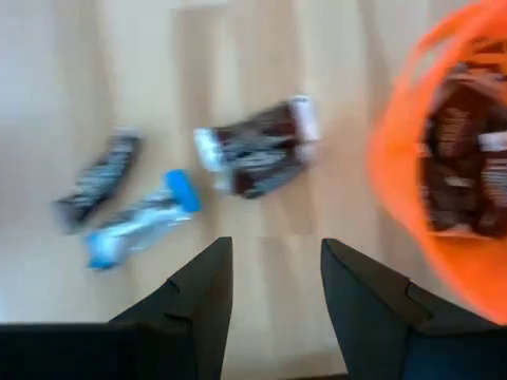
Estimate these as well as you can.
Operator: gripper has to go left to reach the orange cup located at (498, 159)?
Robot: nope
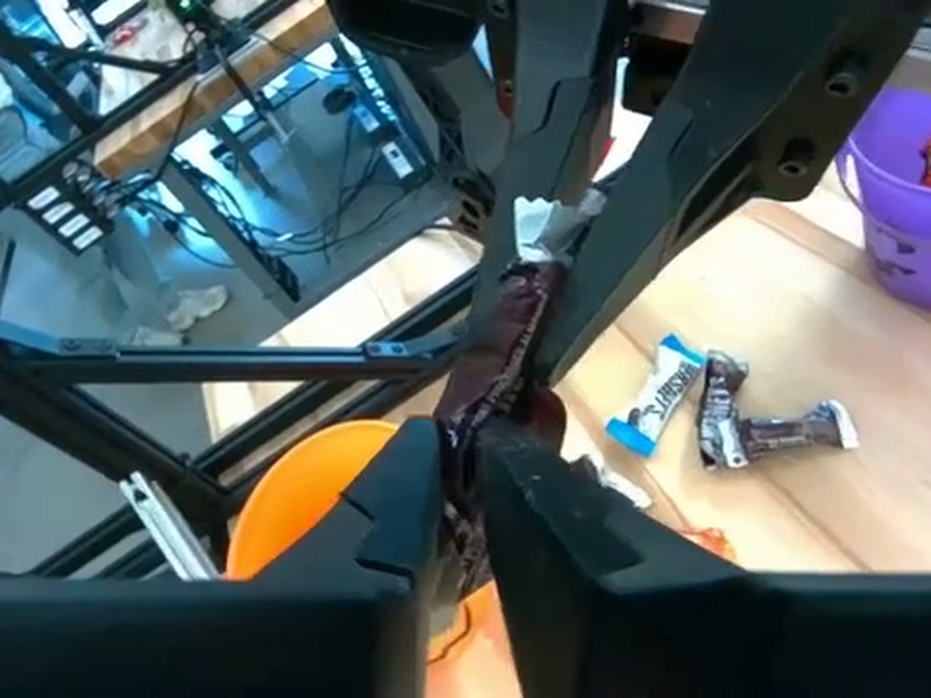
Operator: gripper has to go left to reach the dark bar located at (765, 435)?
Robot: nope
